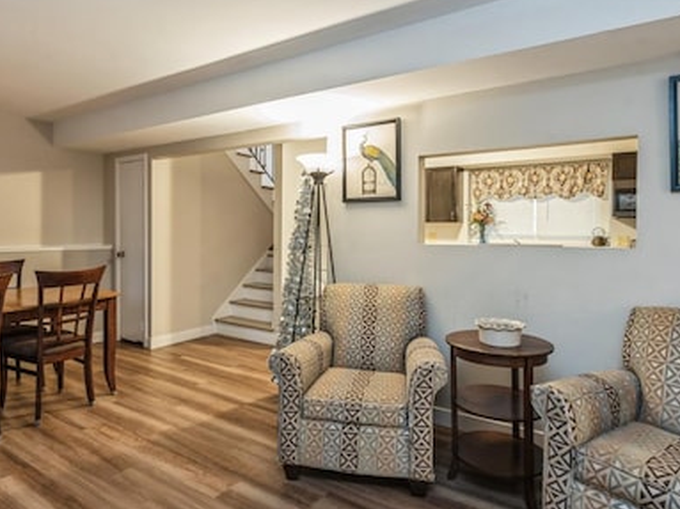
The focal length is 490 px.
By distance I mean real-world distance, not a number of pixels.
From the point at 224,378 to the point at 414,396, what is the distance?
213 cm

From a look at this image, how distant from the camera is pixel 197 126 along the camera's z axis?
152 inches

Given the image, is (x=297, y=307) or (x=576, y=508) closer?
(x=576, y=508)

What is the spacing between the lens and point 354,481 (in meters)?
2.55

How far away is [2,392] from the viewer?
3372 millimetres

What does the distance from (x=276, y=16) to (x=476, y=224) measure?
11.3 feet

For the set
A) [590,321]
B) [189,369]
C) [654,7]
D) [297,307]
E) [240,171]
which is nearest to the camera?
[654,7]

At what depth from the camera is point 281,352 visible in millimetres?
2569

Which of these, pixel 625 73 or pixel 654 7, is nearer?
pixel 654 7

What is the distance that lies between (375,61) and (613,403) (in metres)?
1.96

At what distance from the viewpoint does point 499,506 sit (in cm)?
236

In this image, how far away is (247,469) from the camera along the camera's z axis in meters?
2.63

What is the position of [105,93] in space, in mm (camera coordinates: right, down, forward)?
(-1841, -1273, 3708)

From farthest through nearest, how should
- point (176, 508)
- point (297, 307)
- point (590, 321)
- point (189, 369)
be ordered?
point (189, 369) > point (297, 307) > point (590, 321) > point (176, 508)

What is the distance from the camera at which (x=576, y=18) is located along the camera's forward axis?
2031 mm

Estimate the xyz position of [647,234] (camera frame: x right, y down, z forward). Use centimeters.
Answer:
(150, -11, 249)

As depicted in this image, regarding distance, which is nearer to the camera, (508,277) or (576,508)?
(576,508)

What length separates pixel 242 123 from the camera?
3735 millimetres

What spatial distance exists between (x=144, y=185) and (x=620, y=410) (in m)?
4.38

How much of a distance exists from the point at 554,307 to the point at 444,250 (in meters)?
0.69

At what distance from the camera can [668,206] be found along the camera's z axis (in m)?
2.43

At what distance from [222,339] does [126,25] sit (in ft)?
11.8

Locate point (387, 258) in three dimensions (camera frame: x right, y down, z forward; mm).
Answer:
(315, 9, 3371)
